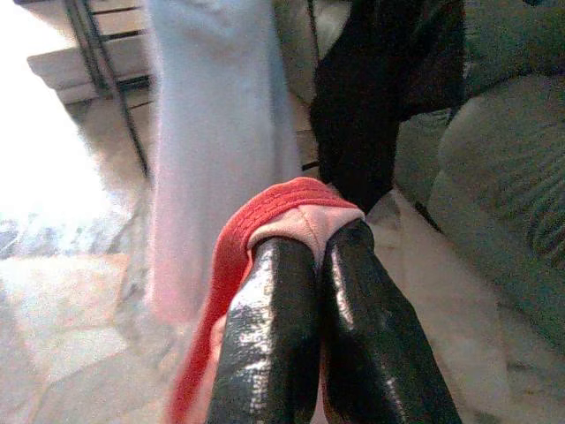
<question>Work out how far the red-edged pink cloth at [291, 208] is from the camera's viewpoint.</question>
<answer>0.082 meters.</answer>
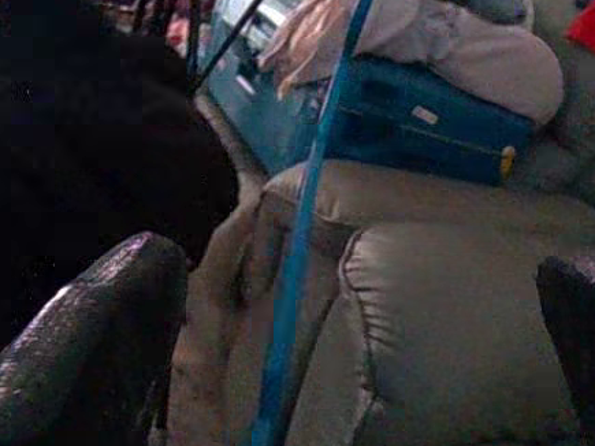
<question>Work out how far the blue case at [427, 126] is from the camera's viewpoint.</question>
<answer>0.817 meters.</answer>
